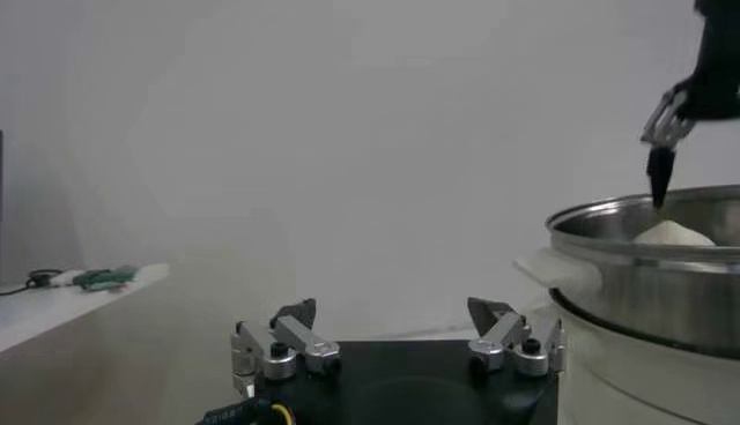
Input: How far from the camera would you say the handle near [550, 267] is? Reply in plain English.
Output: Estimated at 336 mm.
Input: Before I go further, how long is the handle near [550, 267]? Reply in plain English.
Output: close to 79 mm
